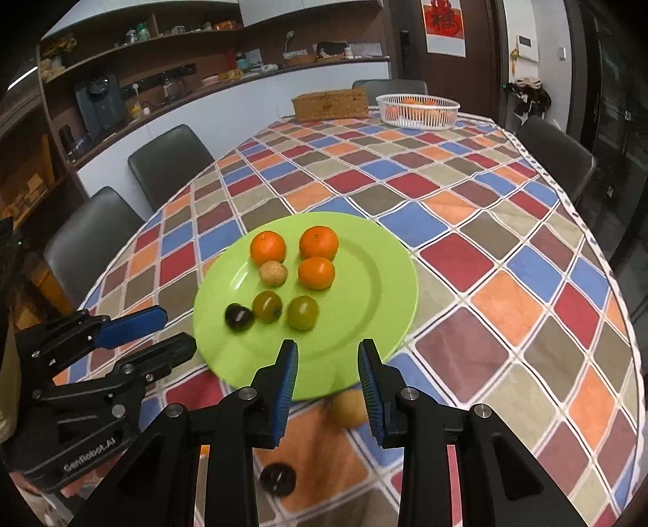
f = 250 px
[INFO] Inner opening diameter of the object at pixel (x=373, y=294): 8 inches
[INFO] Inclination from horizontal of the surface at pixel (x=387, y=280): 16 degrees
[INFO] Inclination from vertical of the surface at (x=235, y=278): 69 degrees
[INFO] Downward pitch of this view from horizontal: 44 degrees
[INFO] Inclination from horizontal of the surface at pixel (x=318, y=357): 23 degrees
